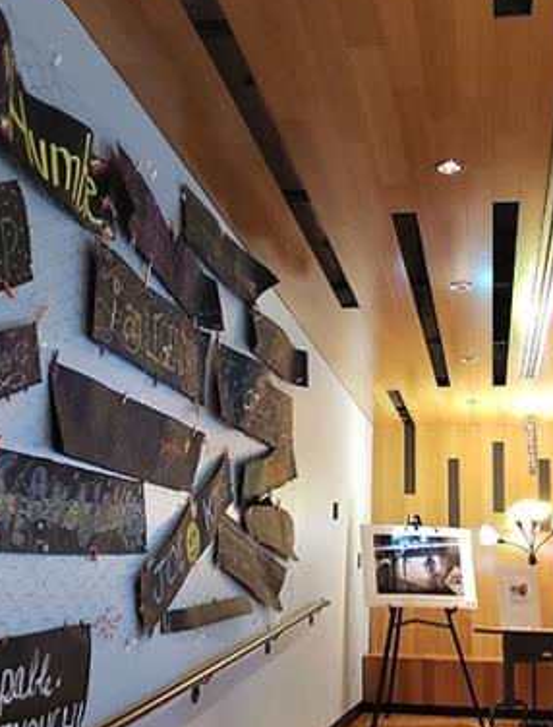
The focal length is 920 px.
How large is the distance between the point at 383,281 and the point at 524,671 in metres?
4.74

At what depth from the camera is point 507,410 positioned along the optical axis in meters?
8.29

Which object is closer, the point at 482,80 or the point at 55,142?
the point at 55,142

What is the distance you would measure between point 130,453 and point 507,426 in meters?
6.81

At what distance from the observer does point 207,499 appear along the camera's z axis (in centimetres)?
344

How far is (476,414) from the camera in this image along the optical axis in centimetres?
856

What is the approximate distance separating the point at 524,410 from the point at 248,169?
545 centimetres

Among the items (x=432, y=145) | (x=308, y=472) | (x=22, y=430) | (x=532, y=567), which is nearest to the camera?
(x=22, y=430)

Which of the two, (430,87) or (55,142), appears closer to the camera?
(55,142)

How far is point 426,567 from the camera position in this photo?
298 inches

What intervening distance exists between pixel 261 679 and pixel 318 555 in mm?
1779

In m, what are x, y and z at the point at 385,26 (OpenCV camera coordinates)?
(0.29, -0.88, 2.53)

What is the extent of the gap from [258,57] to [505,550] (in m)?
6.85

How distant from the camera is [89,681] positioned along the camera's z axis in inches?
93.1

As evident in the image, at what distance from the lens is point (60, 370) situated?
7.50 ft

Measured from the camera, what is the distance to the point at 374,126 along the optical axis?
10.1 ft

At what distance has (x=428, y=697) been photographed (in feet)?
26.0

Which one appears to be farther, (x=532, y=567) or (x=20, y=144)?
(x=532, y=567)

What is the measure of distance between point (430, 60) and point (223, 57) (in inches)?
24.6

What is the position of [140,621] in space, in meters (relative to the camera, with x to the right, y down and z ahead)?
(-0.42, 0.79, 2.75)

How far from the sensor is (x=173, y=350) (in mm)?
3073

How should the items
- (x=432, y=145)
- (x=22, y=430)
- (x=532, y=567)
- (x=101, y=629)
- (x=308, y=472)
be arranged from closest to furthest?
1. (x=22, y=430)
2. (x=101, y=629)
3. (x=432, y=145)
4. (x=308, y=472)
5. (x=532, y=567)

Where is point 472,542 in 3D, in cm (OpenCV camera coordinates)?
(188, 171, 864)
